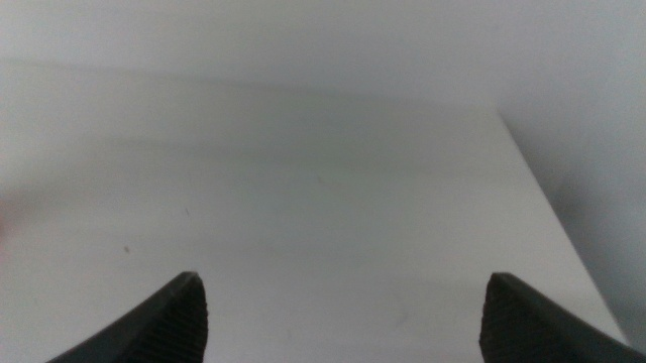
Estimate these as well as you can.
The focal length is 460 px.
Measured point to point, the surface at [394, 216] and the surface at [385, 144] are 13.7 cm apart.
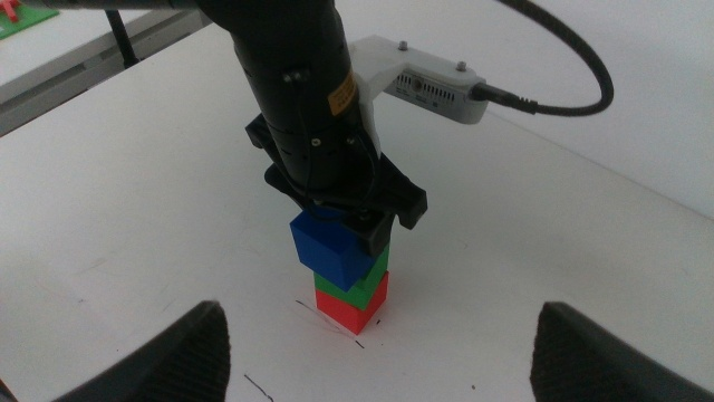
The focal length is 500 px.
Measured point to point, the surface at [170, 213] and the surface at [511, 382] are 39.3 cm apart.
